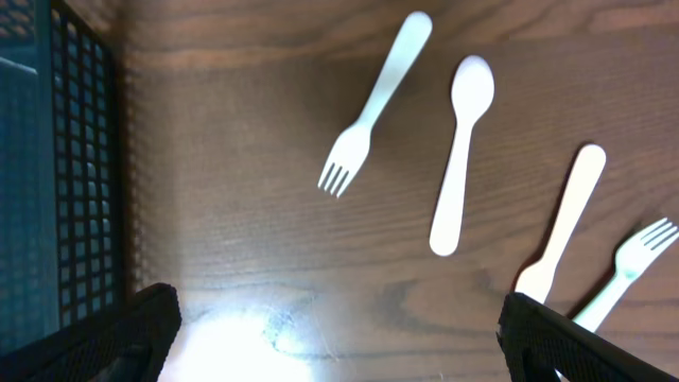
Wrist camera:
Input: how far the white plastic utensil seen at column 534, row 282 from gripper fingers
Answer in centimeters. Answer in JSON.
Output: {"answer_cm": 23.6}
